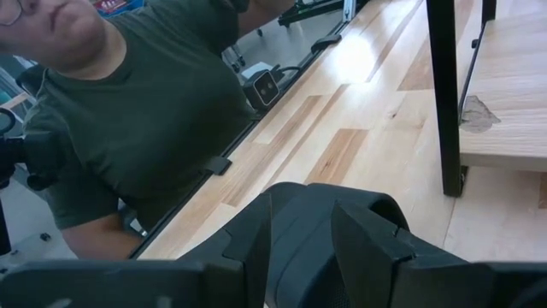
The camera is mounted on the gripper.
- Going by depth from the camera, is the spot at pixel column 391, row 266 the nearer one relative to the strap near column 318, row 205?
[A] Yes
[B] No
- A
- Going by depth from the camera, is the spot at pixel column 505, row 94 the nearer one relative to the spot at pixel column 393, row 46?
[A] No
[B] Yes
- B
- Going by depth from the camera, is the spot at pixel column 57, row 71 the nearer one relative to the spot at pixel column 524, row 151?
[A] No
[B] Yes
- A
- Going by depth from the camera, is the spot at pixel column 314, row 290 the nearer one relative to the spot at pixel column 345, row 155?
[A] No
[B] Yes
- B
